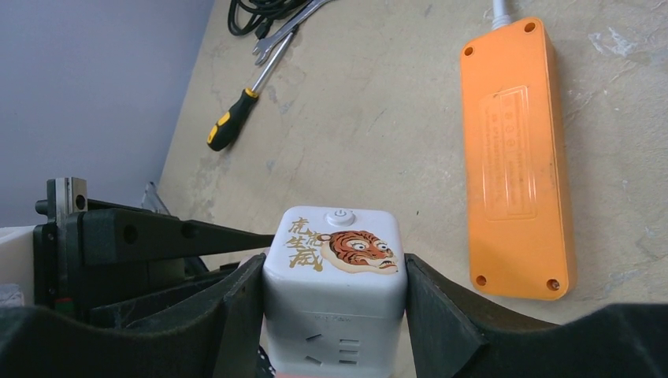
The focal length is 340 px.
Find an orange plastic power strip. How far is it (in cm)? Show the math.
Location: (521, 222)
Edges: (511, 24), (524, 297)
Apparent size = √((524 - 511)² + (297 - 24)²) = 273 px
Physical size ≈ 15.7 cm
Depth = focal length · physical size / apparent size = 340 · 15.7 / 273 = 19.6 cm
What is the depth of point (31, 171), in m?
0.559
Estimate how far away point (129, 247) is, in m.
0.136
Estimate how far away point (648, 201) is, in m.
0.173
